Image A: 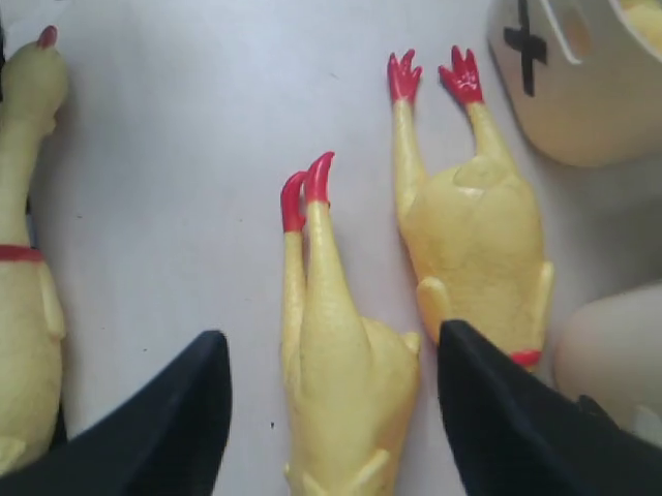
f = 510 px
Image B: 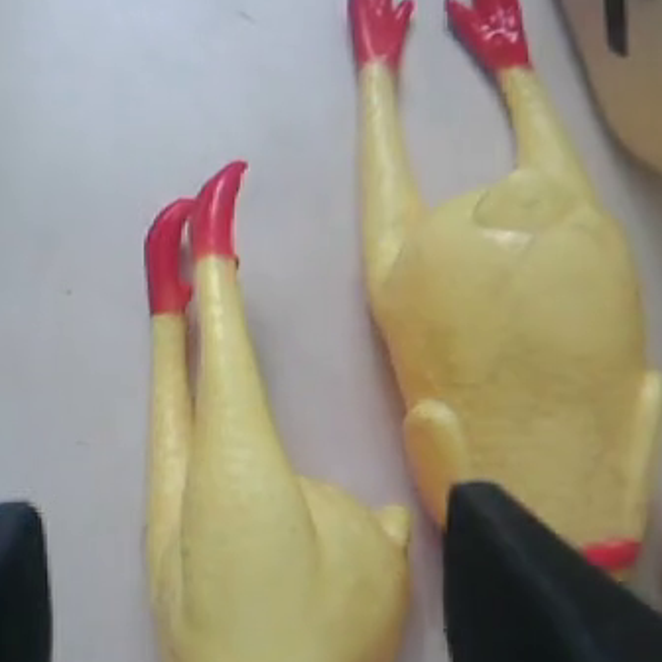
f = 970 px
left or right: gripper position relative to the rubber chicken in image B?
left
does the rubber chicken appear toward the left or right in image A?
right
